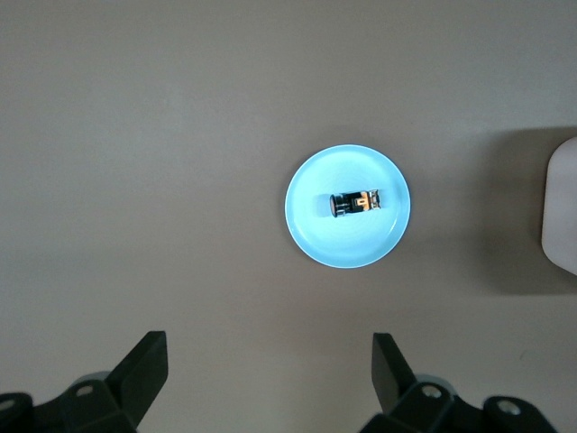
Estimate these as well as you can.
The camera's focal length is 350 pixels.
Looking through the camera, the orange switch at <356, 202> is about 49.8 cm away.
The range from the camera to pixel <241, 35> is 50.2 cm.
The estimated distance from pixel <241, 35> to the light blue plate at <311, 234> is 31.0 cm.
The estimated distance from the orange switch at <356, 202> to pixel <519, 170> is 25.8 cm.
Out of pixel <84, 338> and pixel <420, 411>, closest to the camera is pixel <420, 411>.
The range from the camera to the light blue plate at <311, 234> is 54.7 cm.
Seen from the camera, pixel <194, 297> lies at a depth of 57.5 cm.
